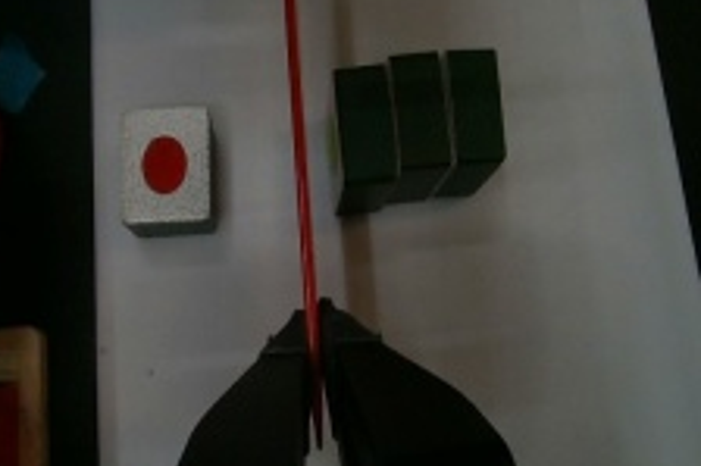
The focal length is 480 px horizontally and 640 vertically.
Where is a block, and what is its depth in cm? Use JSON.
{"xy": [167, 154], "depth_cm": 20.2}
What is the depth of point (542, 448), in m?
0.213
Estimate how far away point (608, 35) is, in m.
0.229
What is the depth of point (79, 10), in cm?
23.0
